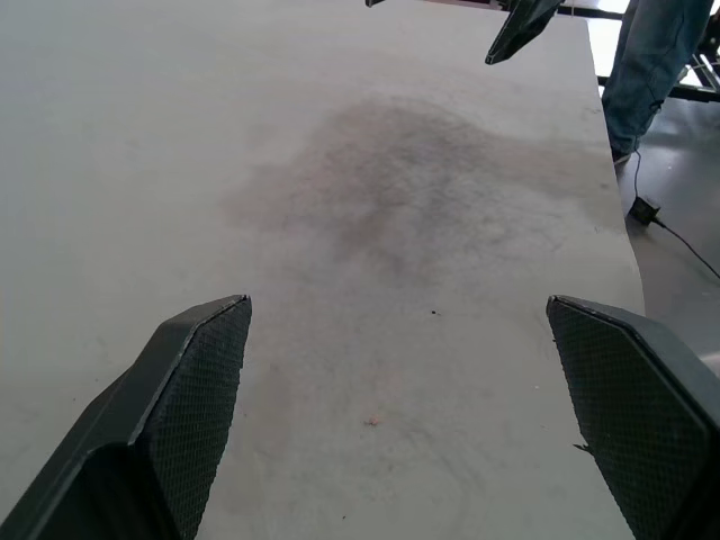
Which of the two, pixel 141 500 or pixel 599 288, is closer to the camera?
pixel 141 500

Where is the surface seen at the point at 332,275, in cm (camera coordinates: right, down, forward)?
(-1.8, 0.2, 26.5)

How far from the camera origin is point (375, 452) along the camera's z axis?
199 millimetres

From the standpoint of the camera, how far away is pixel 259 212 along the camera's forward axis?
30.4 centimetres

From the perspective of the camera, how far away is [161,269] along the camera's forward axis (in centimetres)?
26.7

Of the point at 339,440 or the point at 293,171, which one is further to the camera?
the point at 293,171

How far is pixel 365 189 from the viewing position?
0.33 metres

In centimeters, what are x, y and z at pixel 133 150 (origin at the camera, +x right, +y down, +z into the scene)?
(-18.1, -9.5, 34.6)

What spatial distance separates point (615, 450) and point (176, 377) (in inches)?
2.95

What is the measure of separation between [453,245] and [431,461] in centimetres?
14.0

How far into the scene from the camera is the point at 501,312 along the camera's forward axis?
25.1cm

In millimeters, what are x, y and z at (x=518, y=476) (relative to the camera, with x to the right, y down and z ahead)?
(68, 90, 193)

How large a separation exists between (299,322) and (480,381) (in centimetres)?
9.9

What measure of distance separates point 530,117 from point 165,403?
16.71 inches

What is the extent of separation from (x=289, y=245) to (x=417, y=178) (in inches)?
4.63

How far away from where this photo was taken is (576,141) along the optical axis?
38.8 centimetres

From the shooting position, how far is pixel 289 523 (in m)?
0.18

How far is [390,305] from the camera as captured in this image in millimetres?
250

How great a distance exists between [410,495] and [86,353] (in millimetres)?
177

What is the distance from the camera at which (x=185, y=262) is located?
0.27 meters

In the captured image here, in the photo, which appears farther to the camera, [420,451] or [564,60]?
[564,60]

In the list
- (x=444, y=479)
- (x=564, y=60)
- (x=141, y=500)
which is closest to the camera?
(x=141, y=500)

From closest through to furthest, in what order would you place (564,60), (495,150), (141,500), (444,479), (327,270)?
(141,500) < (444,479) < (327,270) < (495,150) < (564,60)
